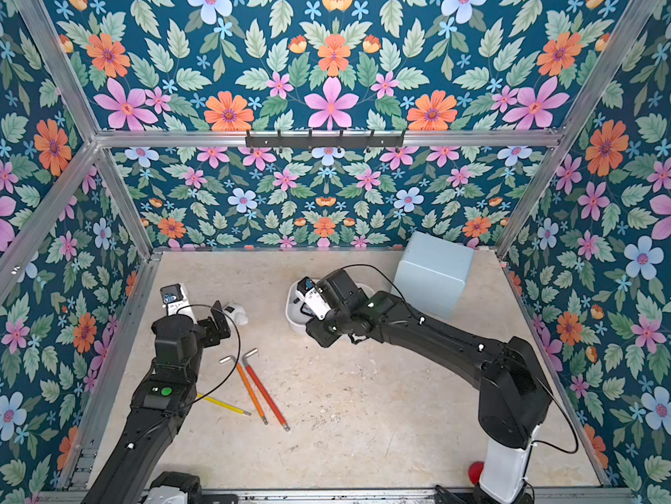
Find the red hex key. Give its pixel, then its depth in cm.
(245, 358), 97.7 cm
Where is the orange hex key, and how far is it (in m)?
(249, 387), 0.927 m
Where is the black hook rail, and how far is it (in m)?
(280, 142), 0.940 m
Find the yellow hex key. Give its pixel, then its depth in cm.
(225, 406), 89.8 cm
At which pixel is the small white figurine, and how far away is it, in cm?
(239, 316), 101.8 cm
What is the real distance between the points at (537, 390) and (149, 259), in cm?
114.0
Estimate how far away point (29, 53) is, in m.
0.76
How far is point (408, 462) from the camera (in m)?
0.82
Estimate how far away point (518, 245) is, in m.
1.18
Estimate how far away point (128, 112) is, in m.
0.91
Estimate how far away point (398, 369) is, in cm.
96.7
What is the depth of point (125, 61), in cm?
81.7
